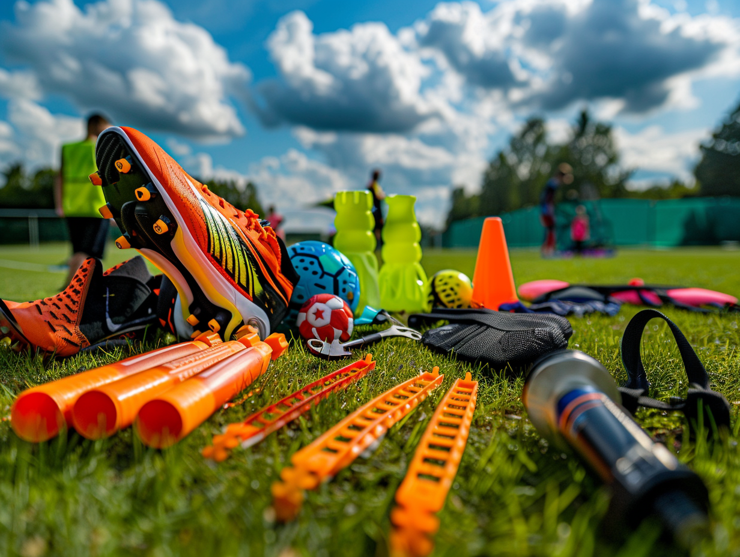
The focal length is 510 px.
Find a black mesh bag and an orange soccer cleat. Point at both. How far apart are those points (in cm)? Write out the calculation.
Black mesh bag: at (494, 334), depth ≈ 66.6 cm
Orange soccer cleat: at (194, 238), depth ≈ 59.4 cm
Difference across the image ≈ 38.3 cm
Depth difference = 66.6 − 59.4 = 7.2 cm
Straight-line distance = √(difference across the image² + depth difference²) = √(38.3² + 7.2²) = 39.0 cm
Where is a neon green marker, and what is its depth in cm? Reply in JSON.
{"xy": [357, 242], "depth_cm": 98.4}
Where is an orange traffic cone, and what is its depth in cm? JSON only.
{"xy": [493, 268], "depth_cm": 104.9}
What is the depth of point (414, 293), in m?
1.032
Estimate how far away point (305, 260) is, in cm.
81.3
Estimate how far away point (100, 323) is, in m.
0.645
